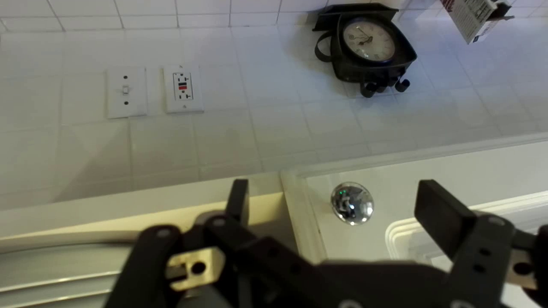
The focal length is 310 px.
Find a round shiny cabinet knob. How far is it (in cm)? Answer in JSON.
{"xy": [352, 203], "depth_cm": 21.3}
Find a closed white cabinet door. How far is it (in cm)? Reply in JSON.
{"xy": [385, 184], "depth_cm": 24.1}
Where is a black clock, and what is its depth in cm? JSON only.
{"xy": [368, 42], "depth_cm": 69.9}
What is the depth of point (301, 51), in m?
0.712
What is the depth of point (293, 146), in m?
0.596
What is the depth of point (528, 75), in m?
0.813
